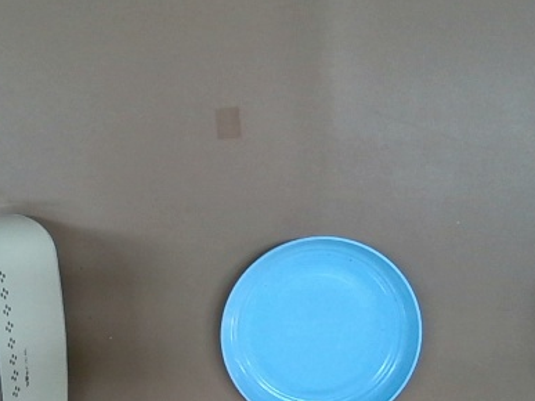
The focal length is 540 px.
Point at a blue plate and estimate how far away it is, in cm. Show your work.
Location: (322, 325)
Endpoints: (221, 333), (420, 333)
Size in the image = 420 − 221 = 199 px
Actual size ≈ 19.7 cm
Depth = focal length × actual size / size in the image = 540 × 19.7 / 199 = 53.5 cm
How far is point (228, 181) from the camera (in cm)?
53.4
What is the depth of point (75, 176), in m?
0.539
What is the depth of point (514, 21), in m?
0.500
